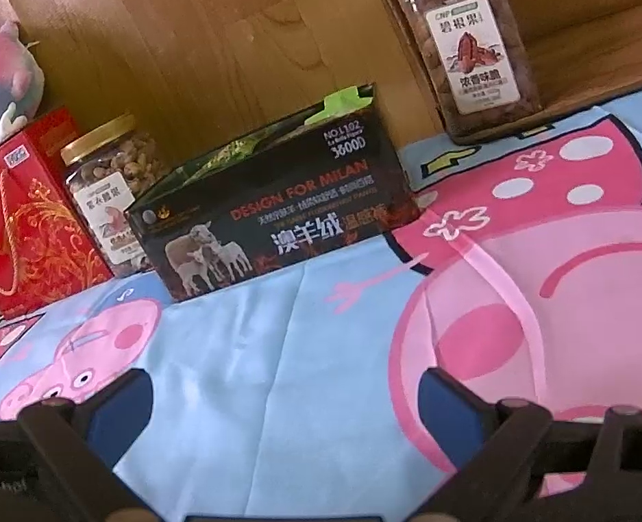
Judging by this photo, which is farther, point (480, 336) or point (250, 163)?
point (250, 163)

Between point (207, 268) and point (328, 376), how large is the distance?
0.163 m

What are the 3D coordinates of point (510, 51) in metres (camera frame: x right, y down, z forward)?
(0.162, -0.176, 0.385)

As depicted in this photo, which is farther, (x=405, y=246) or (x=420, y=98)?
(x=420, y=98)

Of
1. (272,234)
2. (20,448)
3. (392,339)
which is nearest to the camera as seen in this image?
(20,448)

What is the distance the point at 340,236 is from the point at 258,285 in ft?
0.215

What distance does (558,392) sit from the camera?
172mm

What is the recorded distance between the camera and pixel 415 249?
30.1cm

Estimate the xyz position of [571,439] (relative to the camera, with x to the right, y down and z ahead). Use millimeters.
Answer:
(49, 35, 87)

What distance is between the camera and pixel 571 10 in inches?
17.49

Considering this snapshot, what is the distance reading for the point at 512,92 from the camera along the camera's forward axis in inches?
15.83

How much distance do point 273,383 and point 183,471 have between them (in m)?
0.063

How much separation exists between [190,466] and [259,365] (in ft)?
0.224

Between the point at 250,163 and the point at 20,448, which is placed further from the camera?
the point at 250,163

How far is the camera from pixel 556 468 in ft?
0.288

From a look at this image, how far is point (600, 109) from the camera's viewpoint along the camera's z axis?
1.157 feet

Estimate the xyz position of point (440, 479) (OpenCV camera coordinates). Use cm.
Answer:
(4.3, 7.6, 16.4)

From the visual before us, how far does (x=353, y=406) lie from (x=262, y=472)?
4.8cm

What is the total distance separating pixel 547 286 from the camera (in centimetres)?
22.2

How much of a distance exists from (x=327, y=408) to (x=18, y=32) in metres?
0.609

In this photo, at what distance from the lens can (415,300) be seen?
0.258 metres

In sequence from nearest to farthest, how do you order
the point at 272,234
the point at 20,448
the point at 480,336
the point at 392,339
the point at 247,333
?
the point at 20,448
the point at 480,336
the point at 392,339
the point at 247,333
the point at 272,234

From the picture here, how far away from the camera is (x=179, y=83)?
550mm
